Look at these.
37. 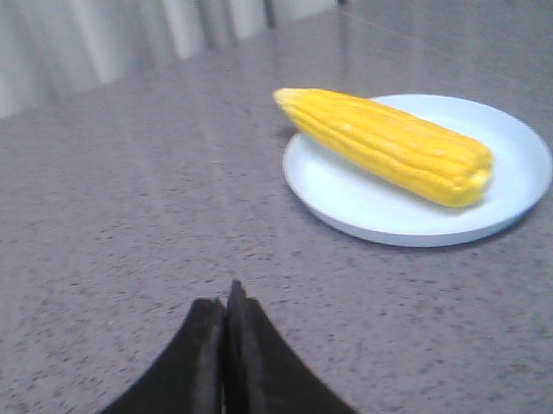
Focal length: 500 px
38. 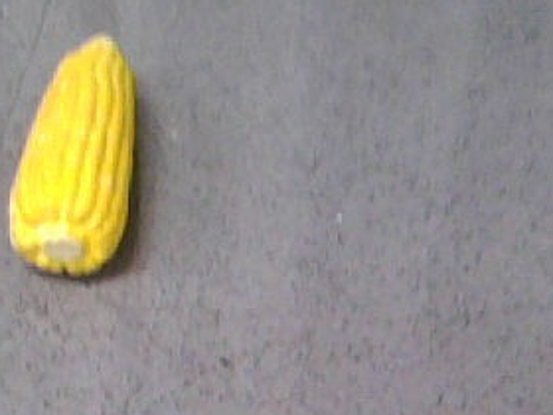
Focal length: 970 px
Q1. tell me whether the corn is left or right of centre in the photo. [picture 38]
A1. left

